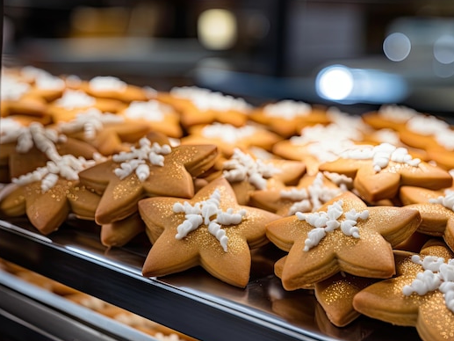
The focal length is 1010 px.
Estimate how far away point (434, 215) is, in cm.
51.6
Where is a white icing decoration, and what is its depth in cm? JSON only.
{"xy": [449, 279], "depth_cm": 47.8}
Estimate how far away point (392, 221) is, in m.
0.501
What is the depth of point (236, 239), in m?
0.529
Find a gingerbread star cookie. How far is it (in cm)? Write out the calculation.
Pixel: (341, 241)
Edge pixels: (279, 248), (420, 221)
Span in pixels = sqrt((420 - 279)**2 + (248 - 221)**2) = 144 px
True span ~ 7.0 cm
Distance from the camera = focal length * true span / span in pixels = 1010 * 7.0 / 144 = 49.1 cm
